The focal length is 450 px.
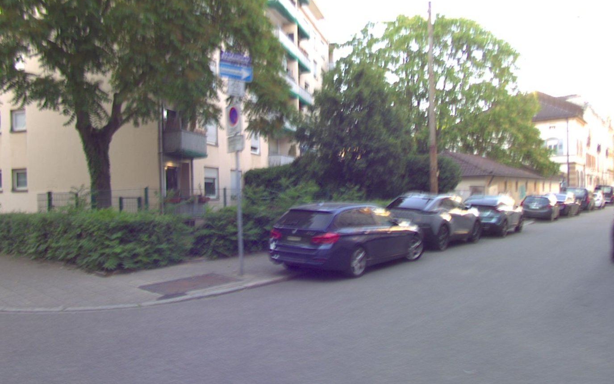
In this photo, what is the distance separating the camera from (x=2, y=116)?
68.2 ft

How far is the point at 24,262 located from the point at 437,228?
34.9 feet

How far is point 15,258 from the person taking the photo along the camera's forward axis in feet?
36.4

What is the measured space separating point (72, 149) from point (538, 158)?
34109 millimetres

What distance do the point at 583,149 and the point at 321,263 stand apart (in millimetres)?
59044

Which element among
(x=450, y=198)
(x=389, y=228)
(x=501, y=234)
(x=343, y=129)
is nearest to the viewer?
(x=389, y=228)

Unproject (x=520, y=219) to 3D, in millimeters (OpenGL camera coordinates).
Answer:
(8799, -1091, -18794)

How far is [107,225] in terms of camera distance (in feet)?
30.2

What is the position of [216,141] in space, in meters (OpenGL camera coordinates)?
(-4.85, 2.60, -23.60)

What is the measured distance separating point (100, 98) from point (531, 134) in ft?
114

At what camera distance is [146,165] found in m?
18.5

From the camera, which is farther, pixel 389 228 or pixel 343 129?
pixel 343 129

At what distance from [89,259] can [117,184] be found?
10713mm

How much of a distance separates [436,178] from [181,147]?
36.9 ft

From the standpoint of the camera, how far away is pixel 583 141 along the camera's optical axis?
56283 mm

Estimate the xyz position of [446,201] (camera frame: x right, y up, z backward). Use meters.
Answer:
(4.09, -0.28, -13.34)

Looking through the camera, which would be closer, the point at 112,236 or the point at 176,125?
the point at 112,236

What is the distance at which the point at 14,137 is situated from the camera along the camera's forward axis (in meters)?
20.6

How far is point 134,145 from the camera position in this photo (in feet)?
61.2

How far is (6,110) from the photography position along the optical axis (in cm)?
2073

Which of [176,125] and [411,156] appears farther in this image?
[411,156]

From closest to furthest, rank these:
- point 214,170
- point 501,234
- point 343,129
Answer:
point 501,234 → point 343,129 → point 214,170

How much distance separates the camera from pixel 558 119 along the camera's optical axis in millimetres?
52269
